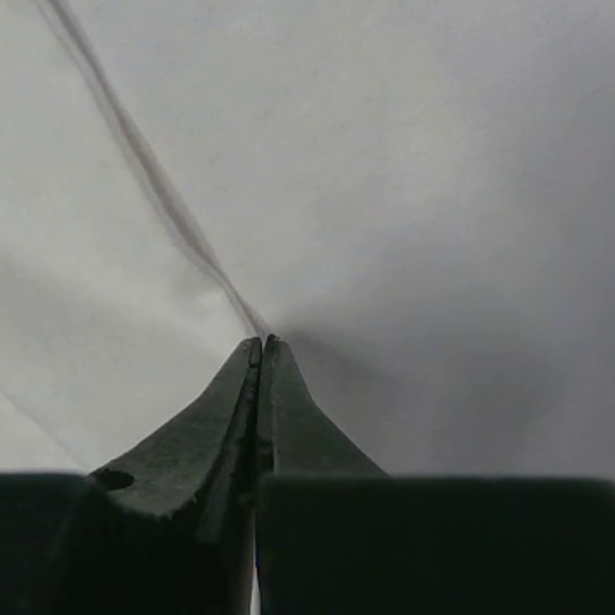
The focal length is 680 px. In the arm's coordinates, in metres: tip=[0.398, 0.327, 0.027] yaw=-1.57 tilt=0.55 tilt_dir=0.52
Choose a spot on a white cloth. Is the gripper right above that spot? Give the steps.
White cloth: pixel (482, 120)
Where the gripper would land: (273, 340)
Gap right in the picture ≈ 0.041 m
Gap up in the picture ≈ 0.053 m
Picture right, in the arm's axes = (cos(yaw), sin(yaw)) = (cos(-1.57), sin(-1.57)) = (0.001, -1.000)
Picture up, in the arm's axes = (-sin(yaw), cos(yaw)) = (1.000, 0.001)
Move = gap right · picture right + gap up · picture up = 0.041 · (0.001, -1.000) + 0.053 · (1.000, 0.001) = (0.053, -0.041) m
Goal = tip + move = (0.398, 0.327) + (0.053, -0.041) = (0.451, 0.286) m
Length of the move = √(0.053² + (-0.041)²) = 0.067 m
Lined up (within 0.02 m)? 0.067 ≥ 0.02, so no
